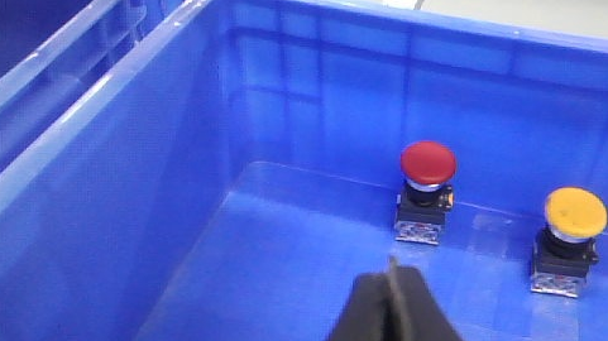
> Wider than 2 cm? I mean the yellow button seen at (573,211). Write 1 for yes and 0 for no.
1
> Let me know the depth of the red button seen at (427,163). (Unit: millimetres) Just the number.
425
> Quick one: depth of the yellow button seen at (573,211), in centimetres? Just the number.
39.7
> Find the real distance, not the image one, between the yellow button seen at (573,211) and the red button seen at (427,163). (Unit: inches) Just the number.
3.9
